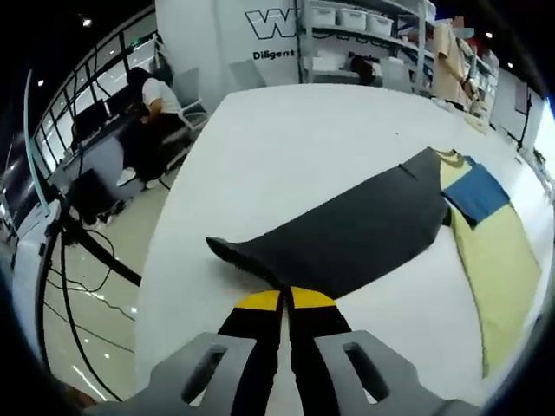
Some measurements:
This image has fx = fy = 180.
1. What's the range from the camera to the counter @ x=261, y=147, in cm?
33.3 centimeters
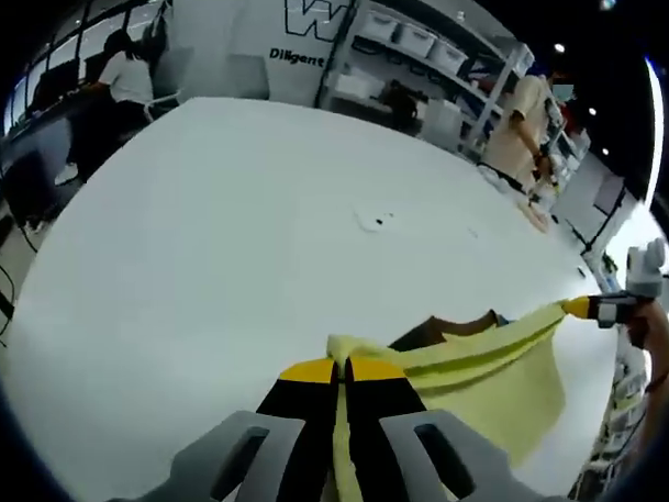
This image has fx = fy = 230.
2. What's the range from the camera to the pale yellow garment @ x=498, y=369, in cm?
18.4 centimeters
